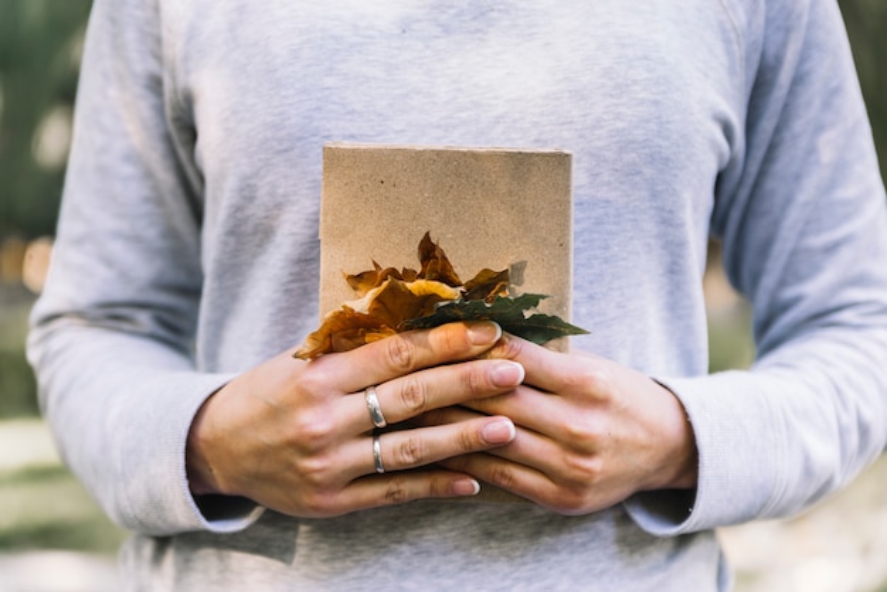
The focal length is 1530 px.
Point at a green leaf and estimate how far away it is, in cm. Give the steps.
Pixel: (503, 316)
Edge pixels: (404, 322), (587, 332)
Apparent span = √((587 - 404)² + (332 - 322)²) = 183 px
True span ≈ 8.8 cm
Distance from the camera = focal length × true span / apparent span = 1530 × 8.8 / 183 = 73.6 cm
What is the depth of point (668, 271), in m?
0.880
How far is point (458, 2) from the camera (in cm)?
86.1
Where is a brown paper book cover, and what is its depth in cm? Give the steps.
Pixel: (454, 217)
Edge pixels: (323, 206), (570, 225)
Apparent span = √((570 - 323)² + (225 - 206)²) = 248 px
True span ≈ 12.4 cm
Distance from the camera = focal length × true span / apparent span = 1530 × 12.4 / 248 = 76.5 cm
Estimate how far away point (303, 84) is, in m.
0.855
